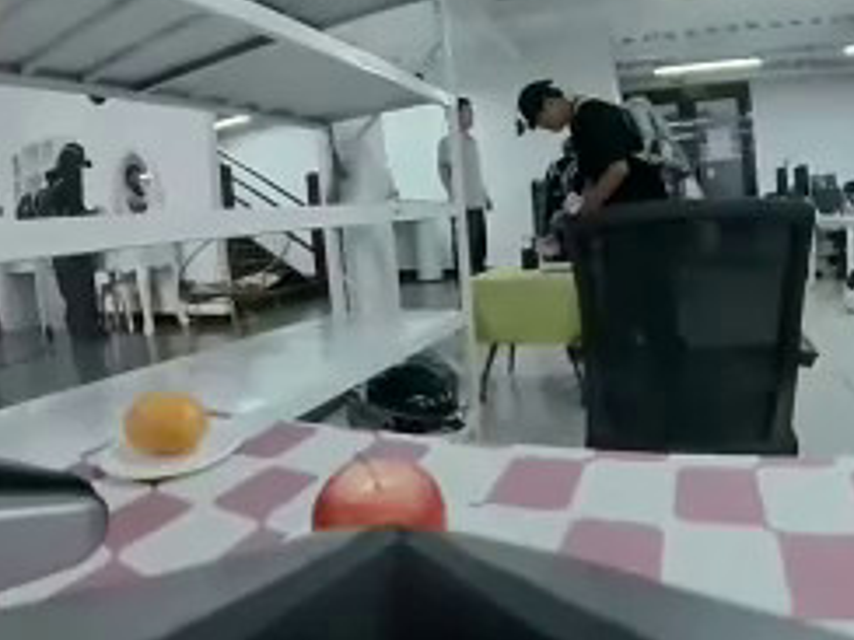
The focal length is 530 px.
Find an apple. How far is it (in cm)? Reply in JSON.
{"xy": [383, 498], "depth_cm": 27.6}
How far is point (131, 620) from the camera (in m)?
0.07
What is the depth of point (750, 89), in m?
4.46
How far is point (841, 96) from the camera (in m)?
4.15
